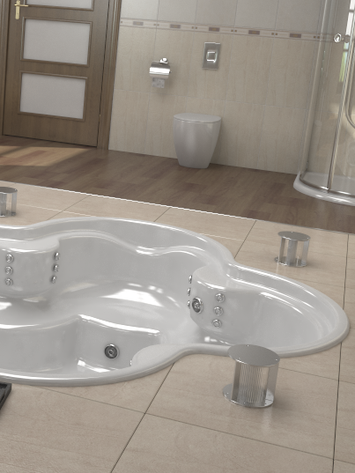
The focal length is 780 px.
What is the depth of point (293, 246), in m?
3.61
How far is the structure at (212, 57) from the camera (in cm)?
604.5
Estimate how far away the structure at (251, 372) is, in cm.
229.8
